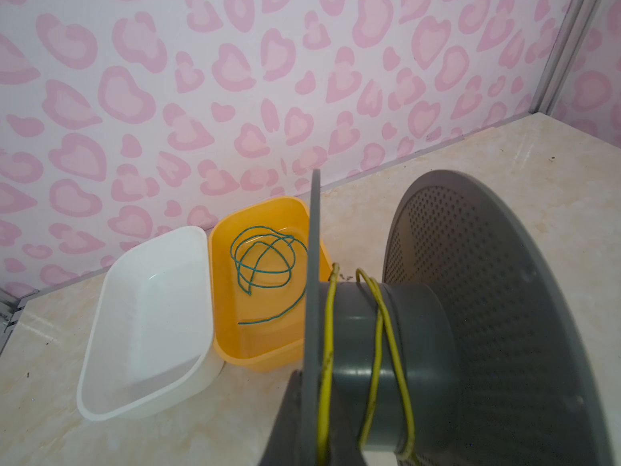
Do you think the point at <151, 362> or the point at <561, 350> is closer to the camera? the point at <561, 350>
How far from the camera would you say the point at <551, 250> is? 14.9 inches
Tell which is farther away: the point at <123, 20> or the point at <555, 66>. the point at <555, 66>
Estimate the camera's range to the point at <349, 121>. 20.4 inches
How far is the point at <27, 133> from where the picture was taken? 15.0 inches
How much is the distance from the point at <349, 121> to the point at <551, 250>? 14.7 inches
